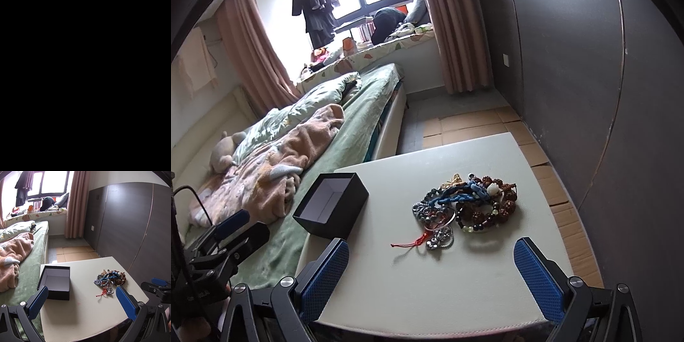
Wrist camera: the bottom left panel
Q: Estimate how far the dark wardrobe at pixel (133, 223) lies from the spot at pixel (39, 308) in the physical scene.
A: 88.3 centimetres.
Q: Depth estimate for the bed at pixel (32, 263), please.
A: 36.6 centimetres.
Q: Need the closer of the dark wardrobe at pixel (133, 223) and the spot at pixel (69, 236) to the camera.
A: The dark wardrobe at pixel (133, 223).
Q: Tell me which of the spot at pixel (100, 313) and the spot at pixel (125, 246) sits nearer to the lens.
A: The spot at pixel (100, 313).
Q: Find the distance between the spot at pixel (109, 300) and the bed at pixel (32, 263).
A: 40.9 centimetres.
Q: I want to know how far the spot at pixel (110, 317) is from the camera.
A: 20.0 centimetres.
